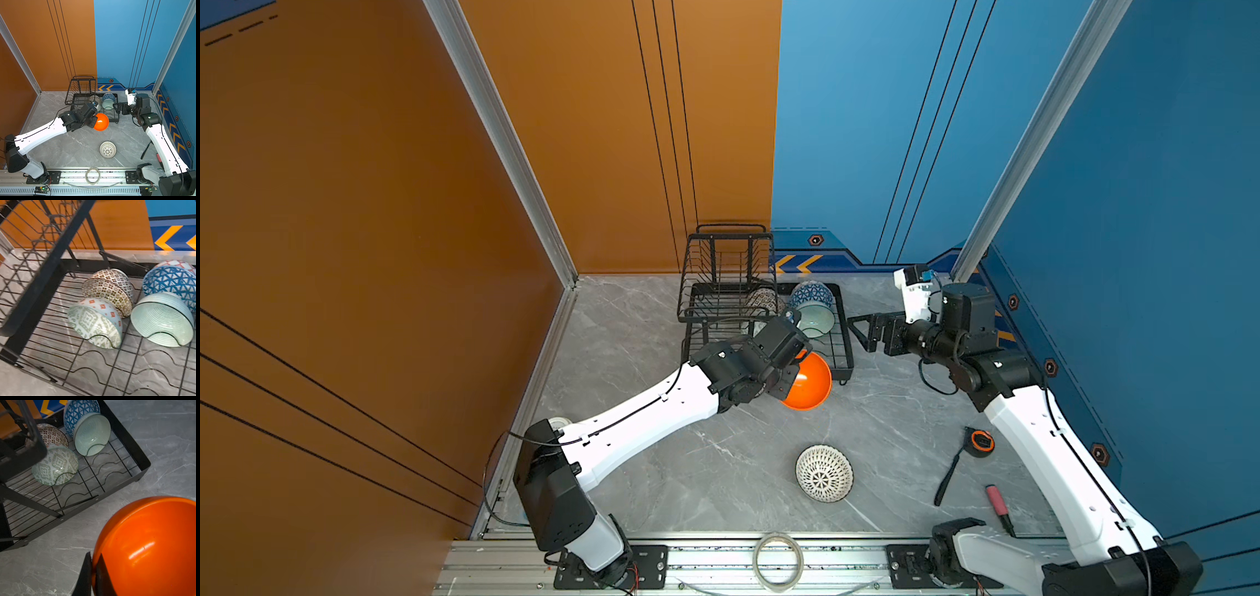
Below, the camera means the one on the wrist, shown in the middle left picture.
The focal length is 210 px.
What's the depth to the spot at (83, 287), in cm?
It's about 45.3 centimeters away.
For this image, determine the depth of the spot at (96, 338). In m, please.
0.461 meters, roughly.
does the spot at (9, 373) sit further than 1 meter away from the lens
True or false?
False
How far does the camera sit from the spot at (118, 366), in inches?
I'd estimate 16.4 inches.
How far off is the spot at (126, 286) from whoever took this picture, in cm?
Roughly 40.7 centimeters from the viewpoint.
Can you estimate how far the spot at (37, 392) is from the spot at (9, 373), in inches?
I'd say 4.2 inches.
